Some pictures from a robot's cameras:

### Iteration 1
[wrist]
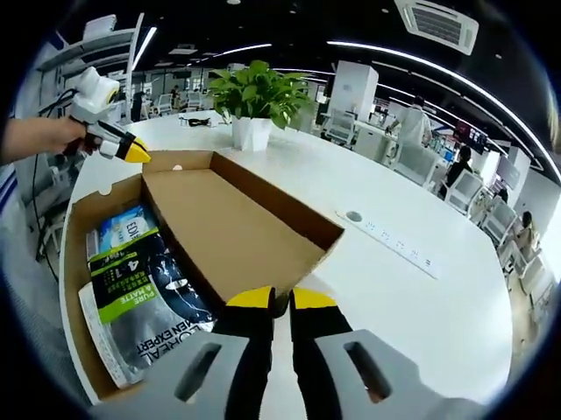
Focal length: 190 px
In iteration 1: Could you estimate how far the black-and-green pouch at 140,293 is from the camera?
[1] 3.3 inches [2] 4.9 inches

[2]

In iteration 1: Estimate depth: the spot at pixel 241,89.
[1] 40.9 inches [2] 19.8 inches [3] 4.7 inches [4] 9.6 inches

[2]


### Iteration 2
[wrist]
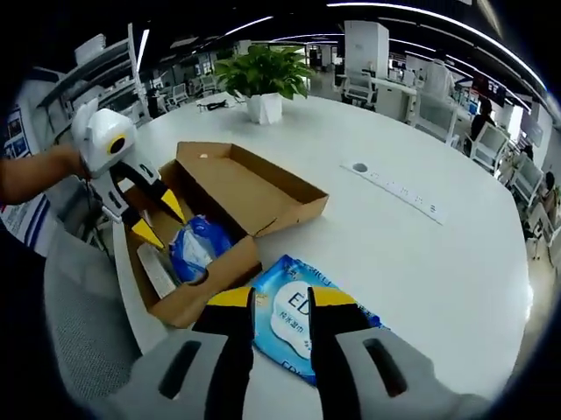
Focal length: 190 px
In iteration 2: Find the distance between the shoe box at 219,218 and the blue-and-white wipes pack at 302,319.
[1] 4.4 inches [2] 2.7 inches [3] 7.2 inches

[3]

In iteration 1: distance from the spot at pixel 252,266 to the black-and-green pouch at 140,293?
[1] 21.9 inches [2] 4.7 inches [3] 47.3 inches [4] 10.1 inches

[2]

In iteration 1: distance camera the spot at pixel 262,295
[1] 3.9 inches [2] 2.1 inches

[1]

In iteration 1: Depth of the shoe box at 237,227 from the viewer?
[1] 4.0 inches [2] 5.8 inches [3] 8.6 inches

[3]

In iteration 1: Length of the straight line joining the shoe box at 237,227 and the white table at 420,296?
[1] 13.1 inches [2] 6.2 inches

[1]

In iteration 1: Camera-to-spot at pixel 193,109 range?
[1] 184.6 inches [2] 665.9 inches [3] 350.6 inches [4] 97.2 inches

[1]

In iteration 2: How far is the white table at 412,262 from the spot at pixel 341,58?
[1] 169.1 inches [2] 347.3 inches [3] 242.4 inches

[3]

